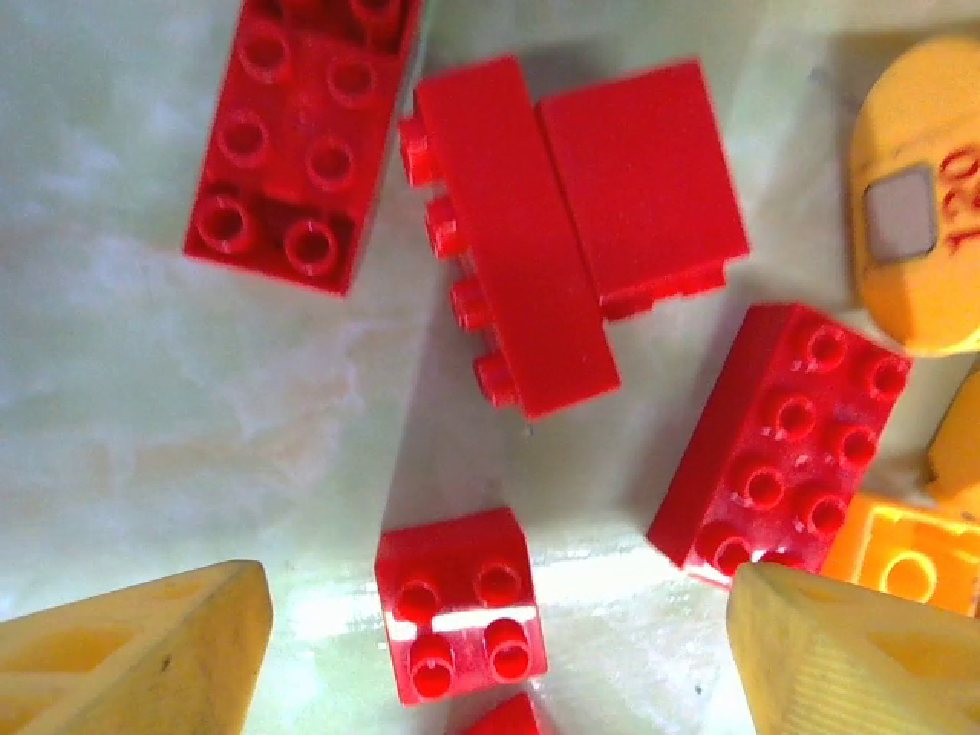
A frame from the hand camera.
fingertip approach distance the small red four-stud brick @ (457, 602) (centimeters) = 1.4
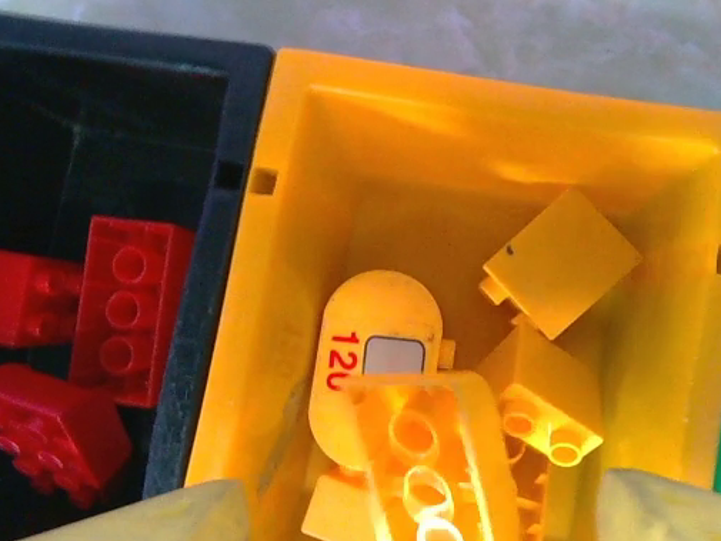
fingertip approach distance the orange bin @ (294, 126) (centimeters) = 7.2
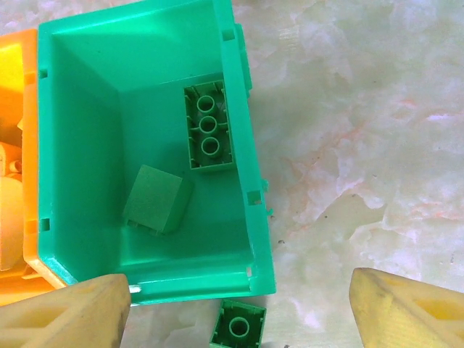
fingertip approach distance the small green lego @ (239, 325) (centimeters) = 5.8
